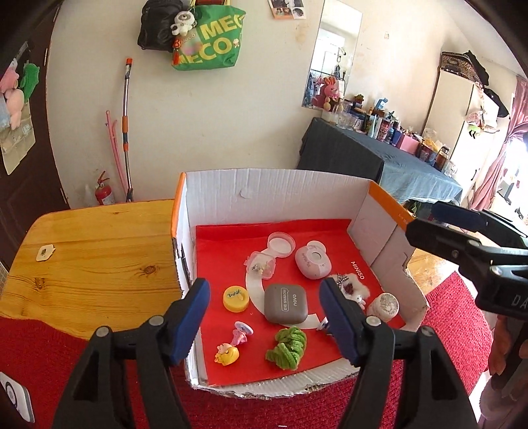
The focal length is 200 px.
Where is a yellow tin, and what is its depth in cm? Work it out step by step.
Location: (236, 297)
Edges: (236, 285), (236, 313)
Size in the image = 313 - 285 = 28 px
Real size ~ 3.2 cm
Distance from the camera = focal length * real size / size in the image = 200 * 3.2 / 28 = 22.9 cm
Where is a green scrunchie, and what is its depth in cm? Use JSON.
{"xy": [287, 348], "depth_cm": 16.9}
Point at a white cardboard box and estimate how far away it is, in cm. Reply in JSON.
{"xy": [274, 184], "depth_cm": 27.9}
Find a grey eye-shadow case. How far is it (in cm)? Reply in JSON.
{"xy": [285, 304], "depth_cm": 21.5}
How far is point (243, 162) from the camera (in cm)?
131.3
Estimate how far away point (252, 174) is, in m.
0.26
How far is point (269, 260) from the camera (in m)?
0.27
